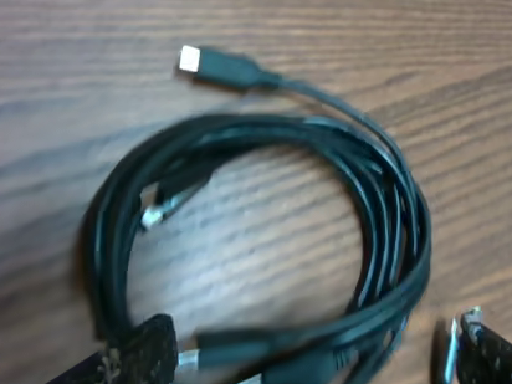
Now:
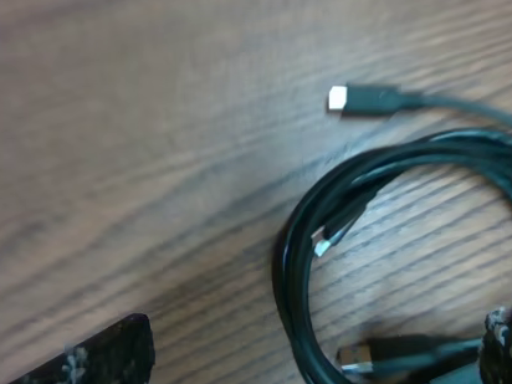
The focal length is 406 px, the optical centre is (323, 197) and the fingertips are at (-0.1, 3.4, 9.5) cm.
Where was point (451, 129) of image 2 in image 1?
[306, 117]
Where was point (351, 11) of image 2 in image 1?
out of view
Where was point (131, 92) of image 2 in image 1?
out of view
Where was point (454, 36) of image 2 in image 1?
[314, 32]
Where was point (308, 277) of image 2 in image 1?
[130, 252]
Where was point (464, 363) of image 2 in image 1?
[302, 354]
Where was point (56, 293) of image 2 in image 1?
out of view
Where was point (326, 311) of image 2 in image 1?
[147, 297]
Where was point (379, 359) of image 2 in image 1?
[207, 355]
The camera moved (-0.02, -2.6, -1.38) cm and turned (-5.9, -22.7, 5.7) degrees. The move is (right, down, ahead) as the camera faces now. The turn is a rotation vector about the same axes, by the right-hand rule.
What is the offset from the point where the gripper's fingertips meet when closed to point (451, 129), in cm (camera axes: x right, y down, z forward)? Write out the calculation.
Match in image 1: (306, 117)
Lens distortion: small
Without the rotation = (306, 117) rotated by (5.9, 22.7, -5.7) degrees = (464, 59)
Disparity in y = 59 - 129 = -70 px
Pixels from centre = 59 - 197 = -138 px
Depth = (focal length * move down - pixels from centre * move ahead) / disparity = (406 * (-2.6) - (-138) * (-1.38)) / (-70) = (-1055.6 - 190.44) / (-70) = -1246.04 / (-70) = 17.8 cm
Right of the camera = (x - centre x) * depth / focal length = (451 - 323) * 17.8 / 406 = 5.6 cm
Down from the camera = (y - centre y) * depth / focal length = (129 - 197) * 17.8 / 406 = -3.0 cm
Offset = (right, down, depth) - fingertips = (5.6, -3.0, 17.8) - (-0.1, 3.4, 9.5) = (5.7, -6.4, 8.3) cm
Between the fingers? no
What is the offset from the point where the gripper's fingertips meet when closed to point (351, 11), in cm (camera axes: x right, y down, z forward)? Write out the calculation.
Match in image 1: out of view, so can't triangulate
Estimated depth ~ 18.6 cm
Right of the camera = (x - centre x) * depth / focal length = (351 - 323) * 18.6 / 406 = 1.3 cm
Down from the camera = (y - centre y) * depth / focal length = (11 - 197) * 18.6 / 406 = -8.5 cm
Offset = (right, down, depth) - fingertips = (1.3, -8.5, 18.6) - (-0.1, 3.4, 9.5) = (1.4, -11.9, 9.1) cm
Between the fingers? no
